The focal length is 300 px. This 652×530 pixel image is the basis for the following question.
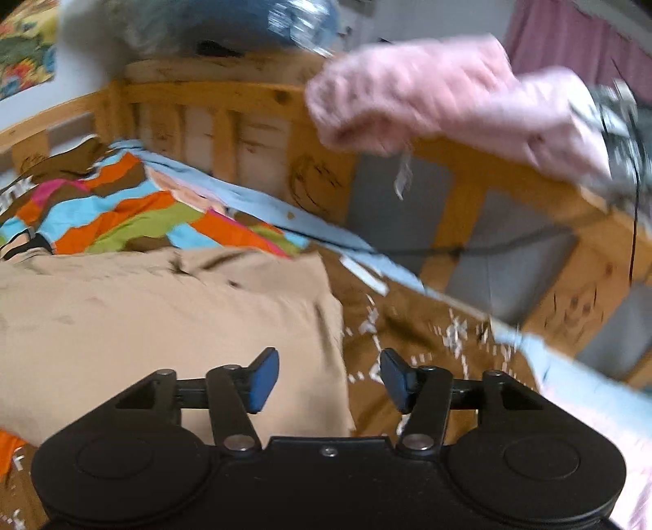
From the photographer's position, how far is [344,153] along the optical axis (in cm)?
41.6

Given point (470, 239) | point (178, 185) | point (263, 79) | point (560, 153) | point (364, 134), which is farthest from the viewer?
point (178, 185)

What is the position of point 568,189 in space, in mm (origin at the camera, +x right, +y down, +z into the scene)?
(284, -110, 267)

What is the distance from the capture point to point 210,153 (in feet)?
1.892

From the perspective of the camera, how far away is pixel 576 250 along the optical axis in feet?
0.986

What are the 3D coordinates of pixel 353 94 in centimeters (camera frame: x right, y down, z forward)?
(2.9, -22.0, 30.9)

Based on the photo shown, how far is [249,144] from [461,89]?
1.336 ft

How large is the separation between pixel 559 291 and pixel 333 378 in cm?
34.3

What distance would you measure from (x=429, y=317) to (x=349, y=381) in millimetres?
136

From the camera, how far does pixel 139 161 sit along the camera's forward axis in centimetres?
57.2

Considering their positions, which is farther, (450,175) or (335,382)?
(450,175)

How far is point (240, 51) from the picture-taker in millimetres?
400

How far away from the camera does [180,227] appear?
436 mm

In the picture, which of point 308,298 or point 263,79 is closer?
point 308,298

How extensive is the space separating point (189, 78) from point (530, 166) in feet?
2.160

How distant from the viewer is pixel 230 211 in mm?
475

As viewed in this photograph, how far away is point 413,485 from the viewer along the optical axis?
0.043 metres

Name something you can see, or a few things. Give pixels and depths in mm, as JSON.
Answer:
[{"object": "bedspread", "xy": [428, 338], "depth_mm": 297}, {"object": "pink fluffy cloth", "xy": [448, 101], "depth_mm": 252}]
